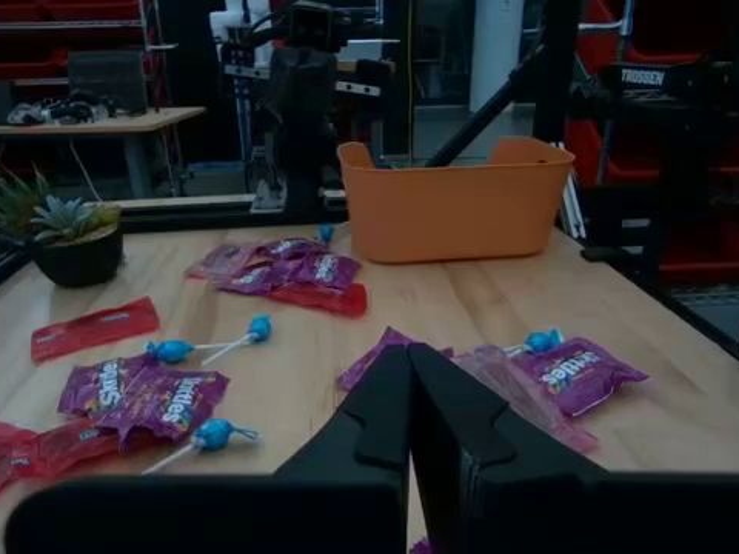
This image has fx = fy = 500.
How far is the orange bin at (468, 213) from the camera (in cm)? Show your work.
True size ~ 24.5 cm
Opposite edges: (348, 204), (561, 195)
Size in pixels = sqrt((561 - 348)**2 + (204 - 195)**2) = 213 px
Distance = focal length * true size / size in pixels = 500 * 24.5 / 213 = 57.5 cm
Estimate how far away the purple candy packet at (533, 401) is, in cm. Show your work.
True size ~ 11.1 cm
Opposite edges: (472, 351), (592, 449)
Size in pixels = sqrt((592 - 472)**2 + (449 - 351)**2) = 155 px
Distance = focal length * true size / size in pixels = 500 * 11.1 / 155 = 35.8 cm
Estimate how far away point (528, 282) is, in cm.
55.1
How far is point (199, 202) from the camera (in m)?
0.803
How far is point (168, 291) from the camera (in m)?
0.555
